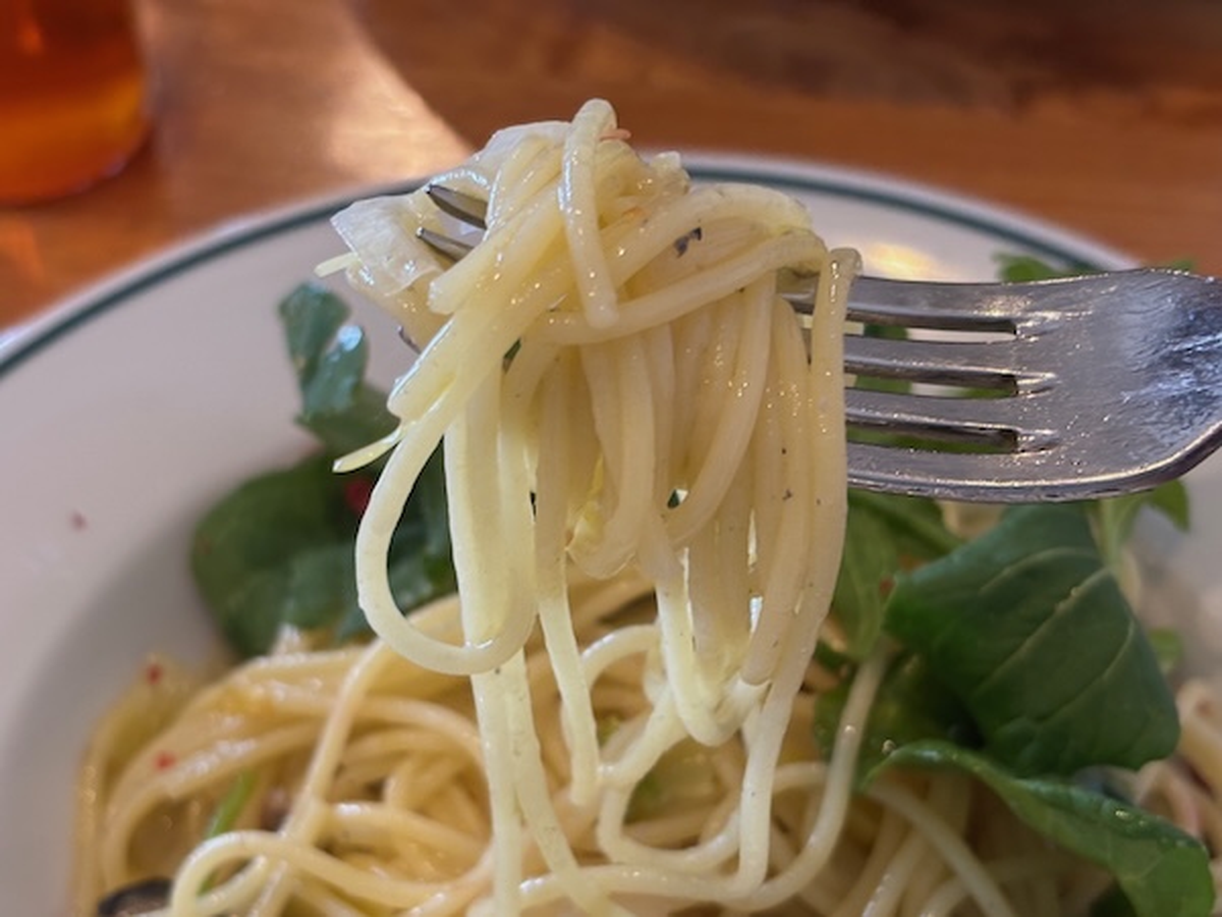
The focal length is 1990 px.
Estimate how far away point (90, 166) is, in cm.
37.5
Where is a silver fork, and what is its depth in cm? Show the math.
Pixel: (1037, 375)
Opposite edges: (420, 235), (1220, 406)
Size in pixels = √((1220 - 420)² + (406 - 235)²) = 818 px
True size ≈ 8.3 cm
Distance = focal length × true size / size in pixels = 1990 × 8.3 / 818 = 20.2 cm
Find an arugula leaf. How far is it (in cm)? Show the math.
Pixel: (318, 506)
Opposite edges: (269, 649), (347, 306)
Size in pixels = √((347 - 269)² + (649 - 306)²) = 352 px
True size ≈ 5.2 cm
Distance = focal length × true size / size in pixels = 1990 × 5.2 / 352 = 29.4 cm
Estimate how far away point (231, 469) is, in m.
0.304
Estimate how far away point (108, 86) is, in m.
0.369
